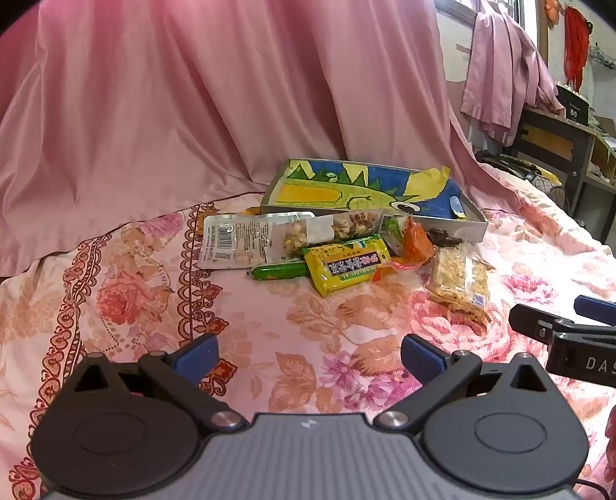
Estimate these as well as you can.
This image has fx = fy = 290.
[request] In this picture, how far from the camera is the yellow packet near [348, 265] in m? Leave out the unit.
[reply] 0.32
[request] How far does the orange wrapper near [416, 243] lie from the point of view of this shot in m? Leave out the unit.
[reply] 0.32
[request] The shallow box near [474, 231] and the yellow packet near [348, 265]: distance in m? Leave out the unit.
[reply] 0.23
